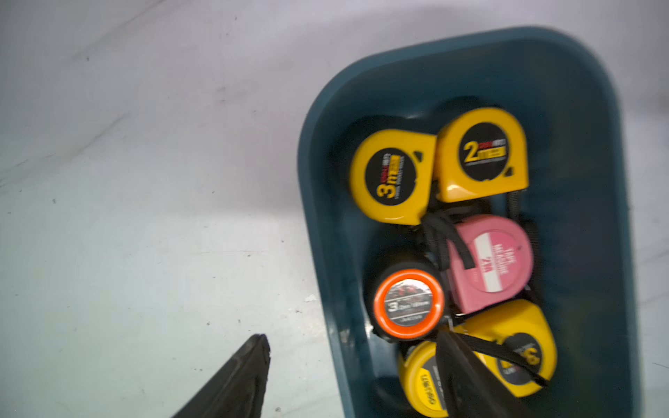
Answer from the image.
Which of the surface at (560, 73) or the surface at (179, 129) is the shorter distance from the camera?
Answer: the surface at (560, 73)
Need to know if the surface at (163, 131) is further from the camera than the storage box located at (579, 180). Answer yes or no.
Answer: yes
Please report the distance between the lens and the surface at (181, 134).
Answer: ~16.4 centimetres
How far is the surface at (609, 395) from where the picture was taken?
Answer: ~13.2 centimetres
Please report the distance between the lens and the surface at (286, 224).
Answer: ~17.3 centimetres
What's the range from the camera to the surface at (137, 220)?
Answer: ~16.9 centimetres
